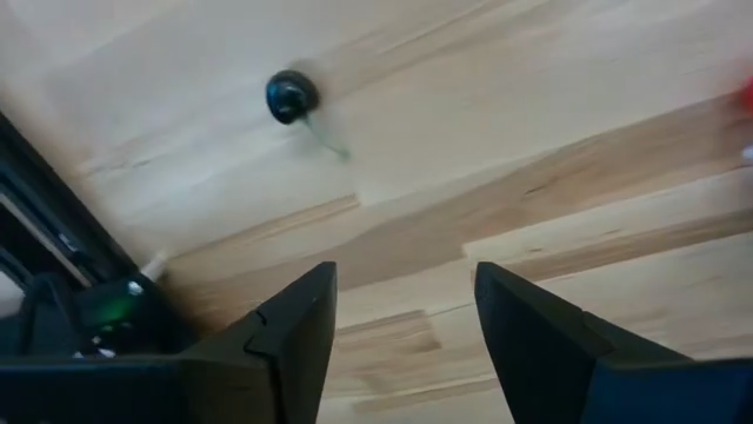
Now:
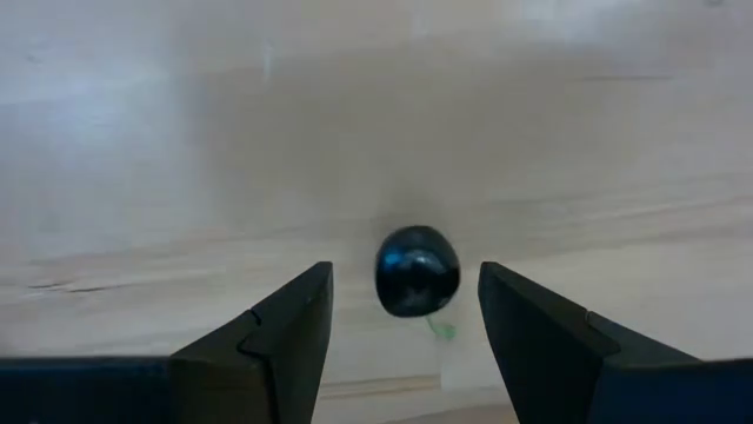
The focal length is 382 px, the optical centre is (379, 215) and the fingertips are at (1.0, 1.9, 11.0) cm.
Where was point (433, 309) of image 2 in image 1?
[300, 113]
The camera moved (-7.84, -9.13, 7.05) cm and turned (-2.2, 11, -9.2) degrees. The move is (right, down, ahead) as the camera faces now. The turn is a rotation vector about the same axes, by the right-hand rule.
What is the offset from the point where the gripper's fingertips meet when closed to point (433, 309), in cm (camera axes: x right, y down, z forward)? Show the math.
In image 1: (300, 113)
Lens distortion: small
Corrected for the turn = (300, 113) rotated by (2.2, -11, 9.2) degrees = (239, 72)
Disparity in y = 72 - 309 = -237 px
Pixels from centre = 72 - 215 = -143 px
Depth = (focal length * move down - pixels from centre * move ahead) / disparity = (382 * (-9.13) - (-143) * 7.05) / (-237) = (-3487.66 - (-1008.15)) / (-237) = -2479.51 / (-237) = 10.5 cm
Right of the camera = (x - centre x) * depth / focal length = (433 - 379) * 10.5 / 382 = 1.5 cm
Down from the camera = (y - centre y) * depth / focal length = (309 - 215) * 10.5 / 382 = 2.6 cm
From the fingertips = (right, down, depth) - fingertips = (1.5, 2.6, 10.5) - (1.0, 1.9, 11.0) = (0.5, 0.7, -0.5) cm
Would the fingertips close on that exact spot? yes
